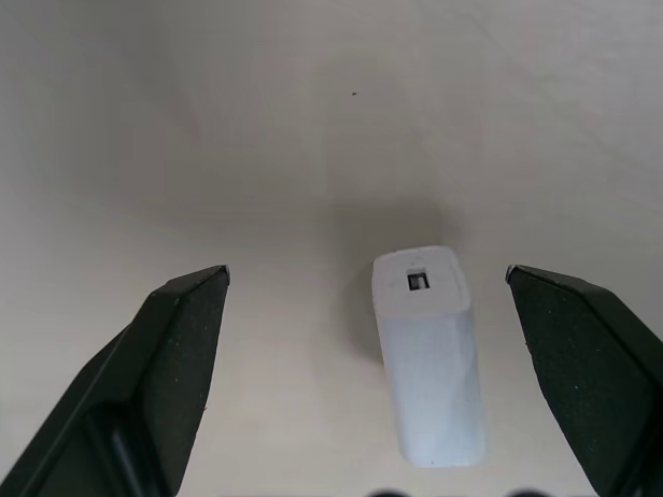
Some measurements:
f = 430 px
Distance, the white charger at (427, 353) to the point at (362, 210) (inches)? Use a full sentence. The direct distance between the white charger at (427, 353) and the point at (362, 210) works out to 1.7 inches.
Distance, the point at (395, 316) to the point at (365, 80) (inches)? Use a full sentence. The direct distance between the point at (395, 316) and the point at (365, 80) works out to 2.3 inches.
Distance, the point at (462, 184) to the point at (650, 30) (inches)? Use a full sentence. The direct distance between the point at (462, 184) and the point at (650, 30) works out to 2.1 inches.
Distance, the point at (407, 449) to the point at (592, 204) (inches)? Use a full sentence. The direct distance between the point at (407, 449) and the point at (592, 204) works out to 3.2 inches.
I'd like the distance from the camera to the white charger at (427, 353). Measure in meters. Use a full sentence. Measured from the camera, the white charger at (427, 353) is 0.098 meters away.
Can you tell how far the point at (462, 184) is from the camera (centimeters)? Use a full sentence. From the lens, the point at (462, 184) is about 11.2 centimeters away.
